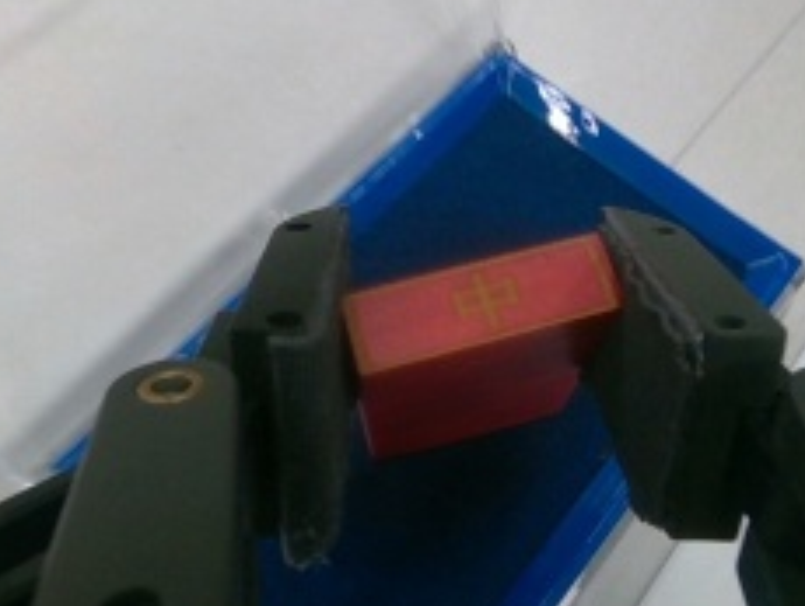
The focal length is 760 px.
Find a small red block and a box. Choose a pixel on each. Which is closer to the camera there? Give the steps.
Small red block: pixel (474, 334), depth ≈ 9.7 cm
Box: pixel (467, 569), depth ≈ 13.4 cm
Depths: 9.7 < 13.4
Closer: small red block
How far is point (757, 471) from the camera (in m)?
0.081
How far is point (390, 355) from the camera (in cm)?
9.5
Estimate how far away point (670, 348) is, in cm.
8.5
